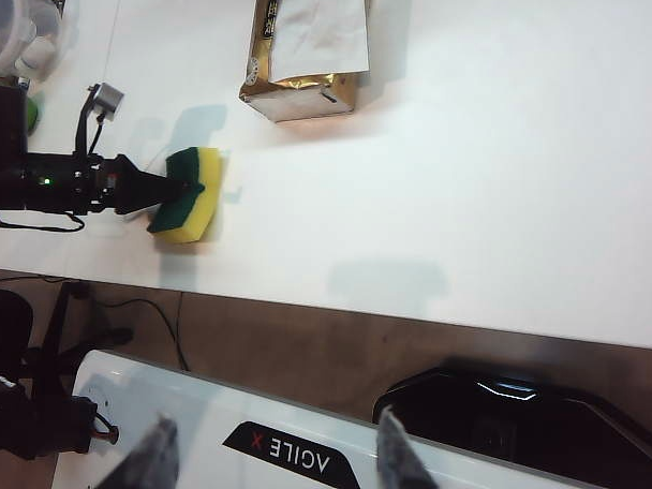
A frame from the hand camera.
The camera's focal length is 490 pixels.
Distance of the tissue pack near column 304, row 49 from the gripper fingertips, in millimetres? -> 366 millimetres
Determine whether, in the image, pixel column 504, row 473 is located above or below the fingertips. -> below
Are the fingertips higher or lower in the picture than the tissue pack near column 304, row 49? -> lower
